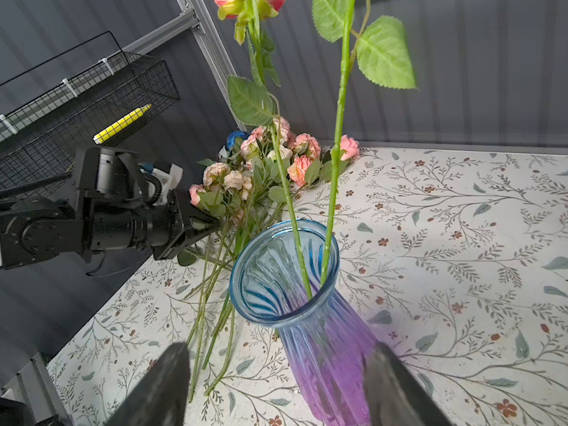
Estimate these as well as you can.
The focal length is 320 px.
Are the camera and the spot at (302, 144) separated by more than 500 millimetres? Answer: yes
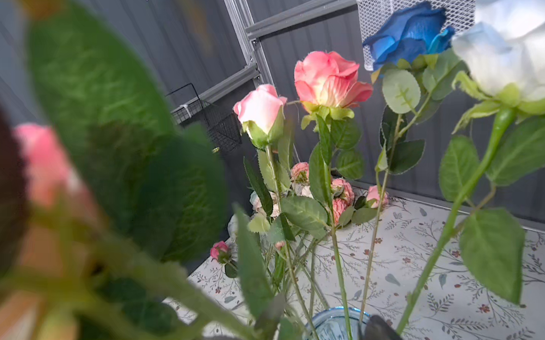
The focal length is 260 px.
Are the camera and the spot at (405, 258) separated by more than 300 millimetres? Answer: yes
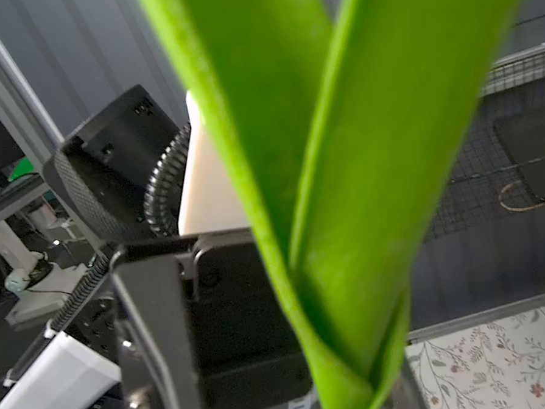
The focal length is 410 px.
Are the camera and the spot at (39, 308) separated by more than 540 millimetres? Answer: yes
